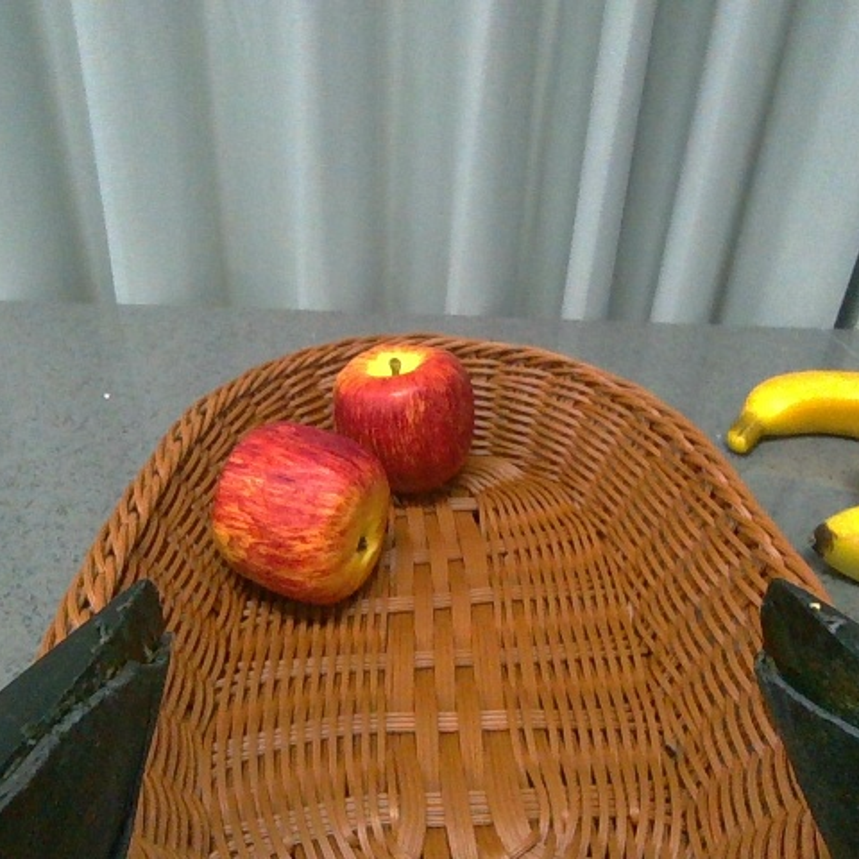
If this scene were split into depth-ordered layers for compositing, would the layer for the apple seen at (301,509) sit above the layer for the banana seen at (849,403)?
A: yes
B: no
A: yes
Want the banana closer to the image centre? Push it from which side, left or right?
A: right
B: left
A: right
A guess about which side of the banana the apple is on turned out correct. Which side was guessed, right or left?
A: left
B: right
A: left
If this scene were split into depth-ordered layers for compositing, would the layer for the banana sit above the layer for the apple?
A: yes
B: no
B: no
